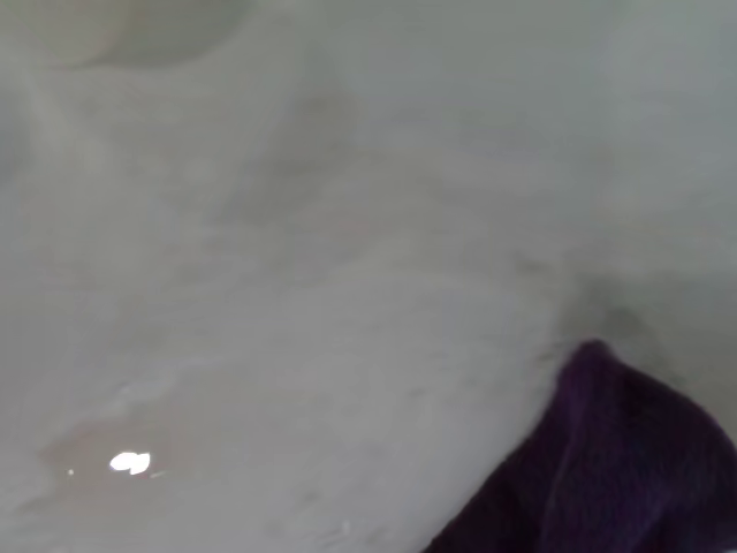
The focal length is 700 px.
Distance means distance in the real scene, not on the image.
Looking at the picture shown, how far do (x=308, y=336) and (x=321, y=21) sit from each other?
9.5 centimetres

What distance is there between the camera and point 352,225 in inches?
8.29

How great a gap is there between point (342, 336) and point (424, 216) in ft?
0.144

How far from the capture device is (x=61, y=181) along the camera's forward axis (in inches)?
8.17

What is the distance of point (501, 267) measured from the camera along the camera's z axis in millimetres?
210

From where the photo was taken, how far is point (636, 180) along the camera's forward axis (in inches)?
8.40

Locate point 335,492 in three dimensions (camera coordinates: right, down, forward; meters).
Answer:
(-0.012, 0.063, 0.205)

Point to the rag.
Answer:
[610,462]

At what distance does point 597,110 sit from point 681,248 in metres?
0.049

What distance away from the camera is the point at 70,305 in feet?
0.671

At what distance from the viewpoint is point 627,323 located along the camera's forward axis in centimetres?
21.0

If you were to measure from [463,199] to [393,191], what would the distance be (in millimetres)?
21

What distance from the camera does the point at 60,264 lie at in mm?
205

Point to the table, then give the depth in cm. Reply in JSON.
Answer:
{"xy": [116, 460], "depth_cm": 20.3}

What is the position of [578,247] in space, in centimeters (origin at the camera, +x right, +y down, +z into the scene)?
(6.1, -0.9, 21.1)

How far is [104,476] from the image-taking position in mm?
203
